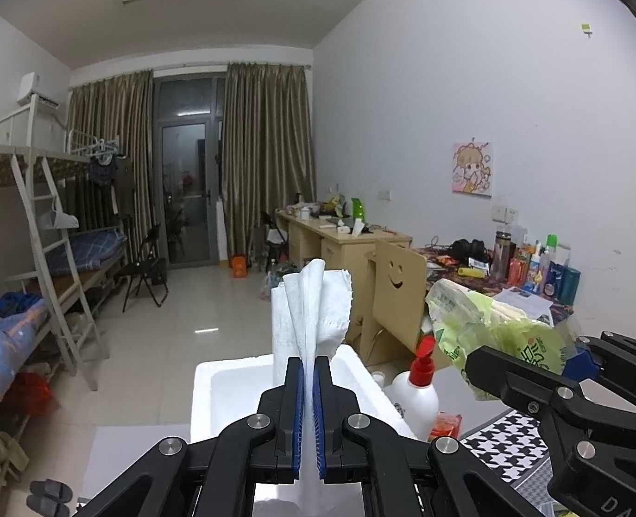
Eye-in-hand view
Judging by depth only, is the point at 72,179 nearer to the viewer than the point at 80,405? no
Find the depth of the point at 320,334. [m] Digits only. 0.12
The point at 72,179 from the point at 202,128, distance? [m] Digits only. 1.86
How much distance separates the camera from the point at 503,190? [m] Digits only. 1.20
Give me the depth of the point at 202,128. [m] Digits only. 3.24
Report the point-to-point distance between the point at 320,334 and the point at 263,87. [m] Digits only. 3.88
